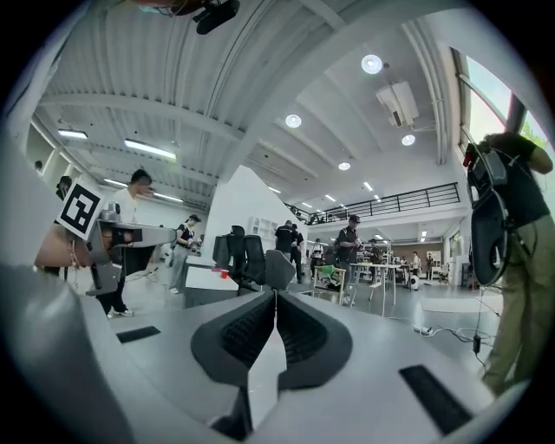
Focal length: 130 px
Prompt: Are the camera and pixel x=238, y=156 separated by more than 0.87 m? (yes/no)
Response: yes

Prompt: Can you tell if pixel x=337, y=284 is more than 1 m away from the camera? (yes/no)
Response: yes

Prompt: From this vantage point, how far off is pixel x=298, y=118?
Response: 3.46 m

